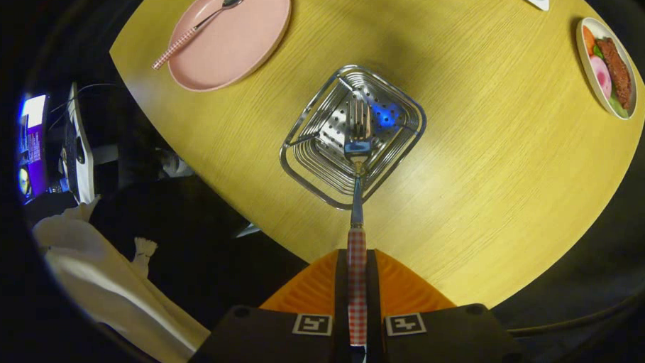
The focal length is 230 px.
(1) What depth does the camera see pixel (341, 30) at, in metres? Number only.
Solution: 0.212
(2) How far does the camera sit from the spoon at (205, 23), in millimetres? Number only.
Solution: 234
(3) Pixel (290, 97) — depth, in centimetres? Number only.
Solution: 25.4
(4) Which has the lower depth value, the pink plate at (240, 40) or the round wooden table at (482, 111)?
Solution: round wooden table
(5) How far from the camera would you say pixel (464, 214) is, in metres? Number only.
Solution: 0.237
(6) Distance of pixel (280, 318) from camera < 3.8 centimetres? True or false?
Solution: false
